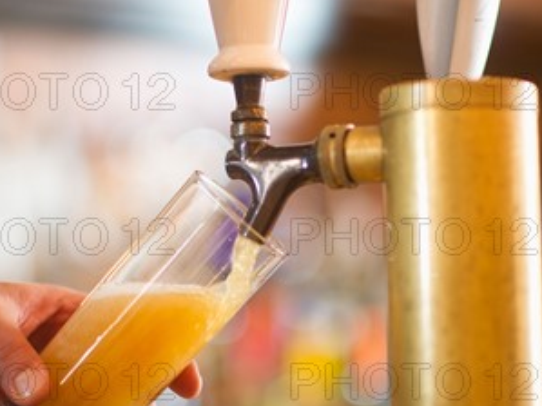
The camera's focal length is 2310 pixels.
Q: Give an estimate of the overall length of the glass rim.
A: 0.07 metres
